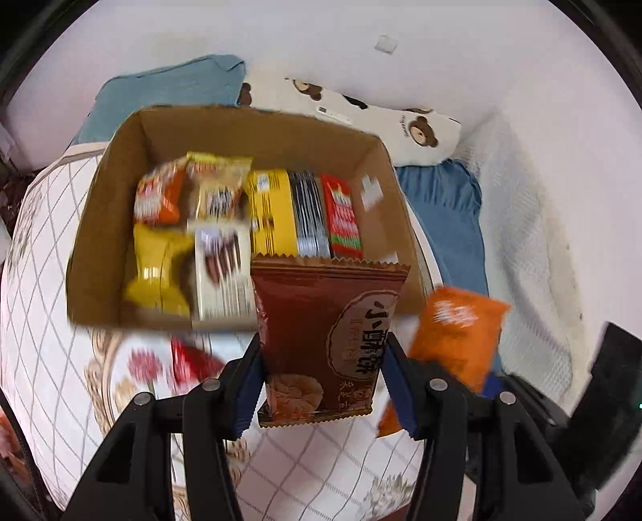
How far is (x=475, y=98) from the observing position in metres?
0.803

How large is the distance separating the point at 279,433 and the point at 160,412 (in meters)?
0.283

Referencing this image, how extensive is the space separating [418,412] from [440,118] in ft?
3.965

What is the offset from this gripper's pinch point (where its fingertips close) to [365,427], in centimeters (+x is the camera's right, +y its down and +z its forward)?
(7.0, 21.4, 20.6)

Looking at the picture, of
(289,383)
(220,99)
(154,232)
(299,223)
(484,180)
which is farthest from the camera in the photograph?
(484,180)

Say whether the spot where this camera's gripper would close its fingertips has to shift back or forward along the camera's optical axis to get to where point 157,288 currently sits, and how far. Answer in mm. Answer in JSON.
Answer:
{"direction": "forward", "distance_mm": 98}

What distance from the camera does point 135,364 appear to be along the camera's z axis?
0.757ft

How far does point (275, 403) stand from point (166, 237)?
22.8 centimetres

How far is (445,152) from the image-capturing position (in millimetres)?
985

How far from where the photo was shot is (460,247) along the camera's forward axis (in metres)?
0.944

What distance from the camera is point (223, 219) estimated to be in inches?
10.77

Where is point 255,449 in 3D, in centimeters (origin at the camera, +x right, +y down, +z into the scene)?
(-9.4, 24.8, 27.3)

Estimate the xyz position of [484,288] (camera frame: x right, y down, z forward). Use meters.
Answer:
(0.722, 0.075, 0.932)

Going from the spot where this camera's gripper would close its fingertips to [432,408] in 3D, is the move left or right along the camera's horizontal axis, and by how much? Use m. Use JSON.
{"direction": "right", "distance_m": 0.038}

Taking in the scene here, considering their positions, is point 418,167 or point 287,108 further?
point 418,167

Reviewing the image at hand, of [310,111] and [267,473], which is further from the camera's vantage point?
[310,111]

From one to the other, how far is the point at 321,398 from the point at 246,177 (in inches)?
11.27

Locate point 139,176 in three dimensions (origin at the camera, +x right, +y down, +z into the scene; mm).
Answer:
(-256, -134, 256)

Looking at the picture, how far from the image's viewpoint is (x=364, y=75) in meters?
0.799

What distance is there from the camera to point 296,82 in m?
0.756

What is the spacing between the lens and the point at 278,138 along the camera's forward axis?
11.75 inches

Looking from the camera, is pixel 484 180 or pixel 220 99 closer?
pixel 220 99

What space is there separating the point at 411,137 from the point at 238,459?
115.9cm

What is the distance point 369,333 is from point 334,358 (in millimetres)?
19

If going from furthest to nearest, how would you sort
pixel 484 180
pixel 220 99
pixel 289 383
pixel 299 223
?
pixel 484 180
pixel 220 99
pixel 299 223
pixel 289 383

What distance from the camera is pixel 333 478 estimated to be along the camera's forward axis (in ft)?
1.004

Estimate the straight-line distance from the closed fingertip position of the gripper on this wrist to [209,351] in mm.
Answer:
203
